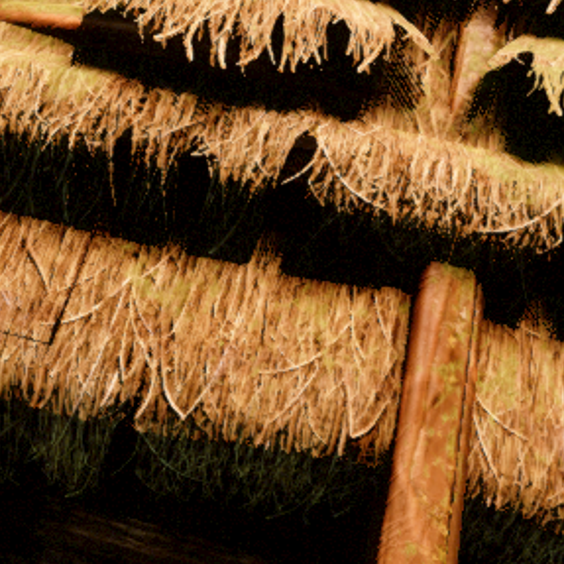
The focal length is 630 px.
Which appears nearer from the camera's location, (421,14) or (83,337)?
(83,337)

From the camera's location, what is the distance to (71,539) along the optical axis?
276 centimetres

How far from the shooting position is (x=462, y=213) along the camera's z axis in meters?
1.93

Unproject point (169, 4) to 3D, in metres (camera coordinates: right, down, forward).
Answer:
(-0.37, -0.90, 2.00)

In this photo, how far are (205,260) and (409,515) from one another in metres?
0.97

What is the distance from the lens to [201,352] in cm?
190

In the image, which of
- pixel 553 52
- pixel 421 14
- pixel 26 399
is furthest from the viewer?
pixel 421 14

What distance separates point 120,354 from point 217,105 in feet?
2.75

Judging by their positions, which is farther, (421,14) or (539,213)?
(421,14)

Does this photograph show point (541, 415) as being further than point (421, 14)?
No

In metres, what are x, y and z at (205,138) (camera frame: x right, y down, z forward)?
(-0.25, -0.45, 1.96)

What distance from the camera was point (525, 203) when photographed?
1.95 metres

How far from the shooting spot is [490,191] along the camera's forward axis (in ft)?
6.41

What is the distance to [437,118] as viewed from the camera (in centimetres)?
217

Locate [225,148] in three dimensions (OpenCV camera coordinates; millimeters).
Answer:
(-183, -419, 1952)

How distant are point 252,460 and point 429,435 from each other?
0.53 meters

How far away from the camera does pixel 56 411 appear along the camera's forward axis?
1906mm

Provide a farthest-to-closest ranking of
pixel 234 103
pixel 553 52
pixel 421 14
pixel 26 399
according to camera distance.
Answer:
pixel 421 14
pixel 553 52
pixel 234 103
pixel 26 399

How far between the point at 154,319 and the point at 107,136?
594 mm

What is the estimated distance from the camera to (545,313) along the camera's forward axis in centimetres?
205

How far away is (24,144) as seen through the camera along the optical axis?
6.47ft

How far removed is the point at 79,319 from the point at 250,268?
1.84 ft

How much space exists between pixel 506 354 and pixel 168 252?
111cm
